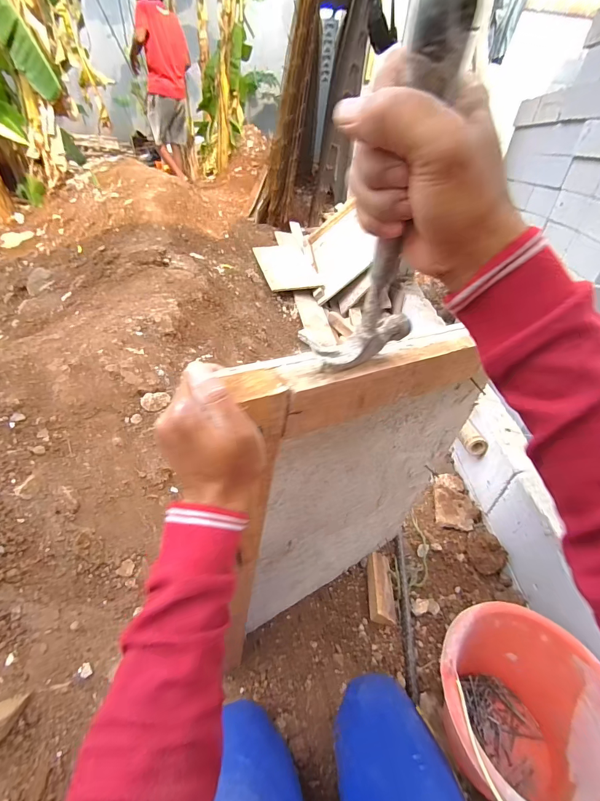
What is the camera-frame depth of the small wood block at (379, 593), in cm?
84.1
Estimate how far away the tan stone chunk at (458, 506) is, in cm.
108.8
